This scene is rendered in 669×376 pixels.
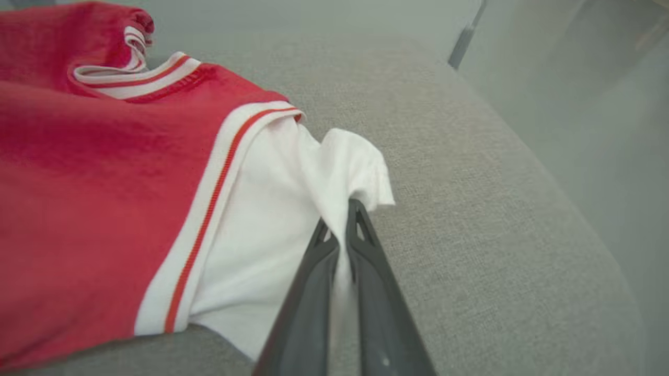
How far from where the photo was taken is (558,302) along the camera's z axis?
17.1 cm

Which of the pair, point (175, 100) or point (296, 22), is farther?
point (296, 22)

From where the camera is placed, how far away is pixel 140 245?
13.5 centimetres

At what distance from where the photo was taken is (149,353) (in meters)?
0.127

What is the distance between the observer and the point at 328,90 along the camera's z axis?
266mm

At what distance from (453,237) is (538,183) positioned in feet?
0.367

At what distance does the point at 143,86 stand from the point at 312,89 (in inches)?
5.67

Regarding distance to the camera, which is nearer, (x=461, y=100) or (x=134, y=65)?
(x=134, y=65)

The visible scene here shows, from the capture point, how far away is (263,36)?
12.53 inches

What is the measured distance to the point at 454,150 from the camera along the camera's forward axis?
240 millimetres

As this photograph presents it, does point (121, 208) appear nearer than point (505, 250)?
Yes

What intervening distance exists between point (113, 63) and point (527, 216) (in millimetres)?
359

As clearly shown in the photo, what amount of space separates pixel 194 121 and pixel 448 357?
0.696 feet

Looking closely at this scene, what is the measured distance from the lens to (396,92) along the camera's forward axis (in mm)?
280

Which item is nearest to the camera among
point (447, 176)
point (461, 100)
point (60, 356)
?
point (60, 356)

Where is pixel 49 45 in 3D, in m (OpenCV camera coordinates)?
(-0.209, -0.104, 0.177)

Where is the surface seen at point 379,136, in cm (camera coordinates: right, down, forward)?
(4.1, -4.6, 23.6)

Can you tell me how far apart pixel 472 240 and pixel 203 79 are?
9.61 inches

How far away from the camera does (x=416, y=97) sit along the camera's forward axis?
0.280m

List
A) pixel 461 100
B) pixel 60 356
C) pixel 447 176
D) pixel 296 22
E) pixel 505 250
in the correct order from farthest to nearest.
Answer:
pixel 296 22
pixel 461 100
pixel 447 176
pixel 505 250
pixel 60 356

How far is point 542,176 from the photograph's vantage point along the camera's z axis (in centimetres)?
23.4

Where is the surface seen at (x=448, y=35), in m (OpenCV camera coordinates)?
(0.326, -0.433, 0.728)

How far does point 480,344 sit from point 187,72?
28.4cm
